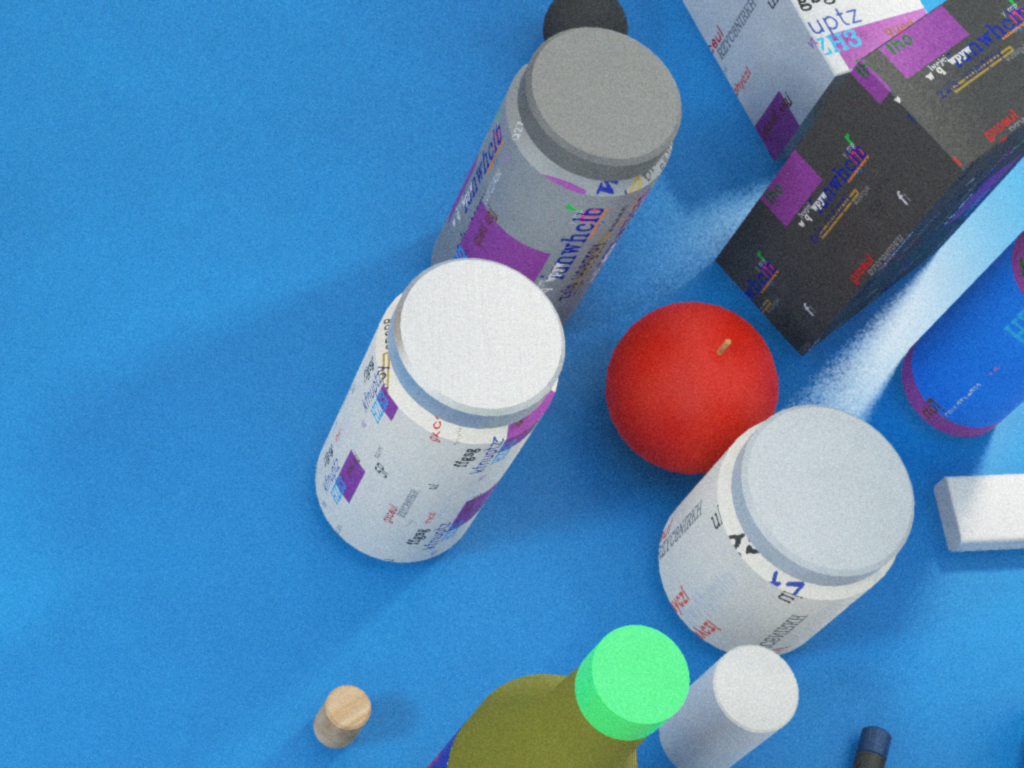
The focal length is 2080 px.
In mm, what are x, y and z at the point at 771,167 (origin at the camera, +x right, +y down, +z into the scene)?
(124, -104, 995)

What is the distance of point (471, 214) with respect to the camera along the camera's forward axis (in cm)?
85.3

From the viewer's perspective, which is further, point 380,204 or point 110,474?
point 380,204

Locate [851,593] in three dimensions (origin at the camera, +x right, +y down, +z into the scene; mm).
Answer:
(133, 82, 815)

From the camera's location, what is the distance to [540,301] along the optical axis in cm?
75.5

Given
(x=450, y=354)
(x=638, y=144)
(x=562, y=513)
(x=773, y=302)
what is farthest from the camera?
(x=773, y=302)

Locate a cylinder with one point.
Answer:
(342,716)

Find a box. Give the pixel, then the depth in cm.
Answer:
(886, 169), 84.2 cm

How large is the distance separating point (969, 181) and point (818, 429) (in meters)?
0.126

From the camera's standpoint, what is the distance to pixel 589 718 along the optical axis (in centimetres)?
61.3

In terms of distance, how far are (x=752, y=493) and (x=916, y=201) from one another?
0.463 feet

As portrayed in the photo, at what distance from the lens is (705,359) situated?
0.857m

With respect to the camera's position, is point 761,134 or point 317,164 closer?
point 317,164

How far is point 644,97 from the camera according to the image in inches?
31.46

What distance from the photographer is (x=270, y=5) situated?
0.958 meters

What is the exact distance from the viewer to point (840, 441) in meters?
0.821

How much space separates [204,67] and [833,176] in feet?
0.937

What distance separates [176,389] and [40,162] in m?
0.119

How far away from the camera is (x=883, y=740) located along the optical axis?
864mm
